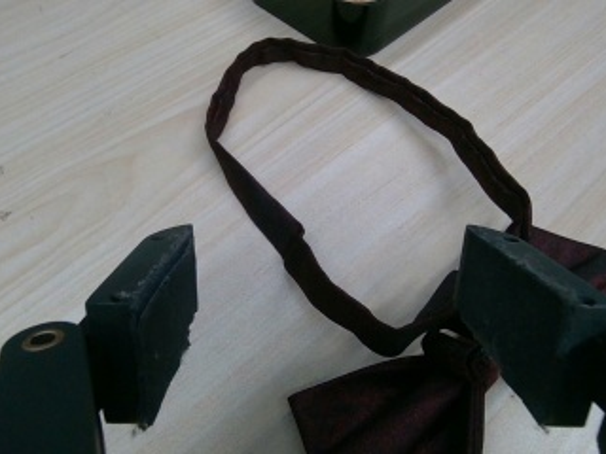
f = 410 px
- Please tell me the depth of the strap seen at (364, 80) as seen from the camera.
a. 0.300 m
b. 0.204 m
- b.
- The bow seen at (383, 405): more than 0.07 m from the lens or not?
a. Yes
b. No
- a.
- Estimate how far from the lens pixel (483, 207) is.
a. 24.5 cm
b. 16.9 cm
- b.
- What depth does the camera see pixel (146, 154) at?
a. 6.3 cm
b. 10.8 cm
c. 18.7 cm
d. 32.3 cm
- c.
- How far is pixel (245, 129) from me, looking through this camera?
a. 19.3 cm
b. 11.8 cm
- a.
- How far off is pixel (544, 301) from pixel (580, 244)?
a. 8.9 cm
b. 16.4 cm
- a.
